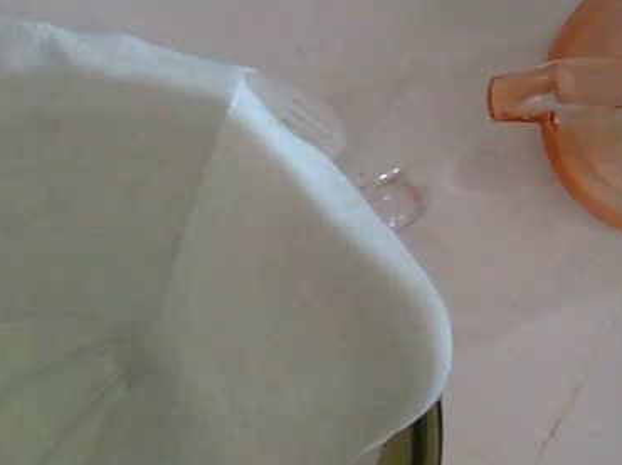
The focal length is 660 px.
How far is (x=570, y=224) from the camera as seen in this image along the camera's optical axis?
265 millimetres

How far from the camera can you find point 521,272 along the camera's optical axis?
26.6cm

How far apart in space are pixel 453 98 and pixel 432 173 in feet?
0.10

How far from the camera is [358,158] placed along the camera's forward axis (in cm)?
26.1

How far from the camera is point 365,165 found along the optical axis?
0.26m

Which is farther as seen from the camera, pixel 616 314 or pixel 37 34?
pixel 616 314

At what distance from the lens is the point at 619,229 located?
0.26m

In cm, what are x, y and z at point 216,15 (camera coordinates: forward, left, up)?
(25.7, 3.6, 8.1)

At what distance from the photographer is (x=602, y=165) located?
252mm

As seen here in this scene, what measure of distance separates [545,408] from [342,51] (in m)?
0.17

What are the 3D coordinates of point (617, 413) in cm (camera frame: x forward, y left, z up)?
(27.0, -13.1, -7.7)

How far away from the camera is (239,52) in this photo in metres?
0.26

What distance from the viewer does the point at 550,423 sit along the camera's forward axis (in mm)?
269

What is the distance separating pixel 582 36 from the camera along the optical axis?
24.9cm

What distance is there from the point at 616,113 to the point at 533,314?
0.278 ft

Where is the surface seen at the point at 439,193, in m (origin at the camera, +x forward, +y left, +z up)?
(0.263, -0.051, 0.015)

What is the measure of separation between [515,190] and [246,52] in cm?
11.9
